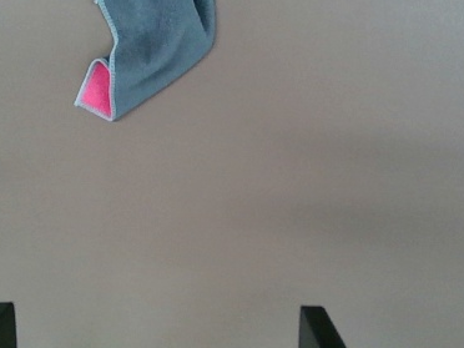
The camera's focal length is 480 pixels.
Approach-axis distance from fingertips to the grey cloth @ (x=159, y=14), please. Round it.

Measured along the approach axis, the fingertips are short of the grey cloth @ (x=159, y=14) by 40 cm.

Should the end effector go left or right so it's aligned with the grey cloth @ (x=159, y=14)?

For alignment with the grey cloth @ (x=159, y=14), the direction of travel is left.

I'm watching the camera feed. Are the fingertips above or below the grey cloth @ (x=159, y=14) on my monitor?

The fingertips appear below the grey cloth @ (x=159, y=14) in the photo.

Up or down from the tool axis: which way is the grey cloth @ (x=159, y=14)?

In gripper coordinates, pointing straight at the grey cloth @ (x=159, y=14) requires the gripper to move up.

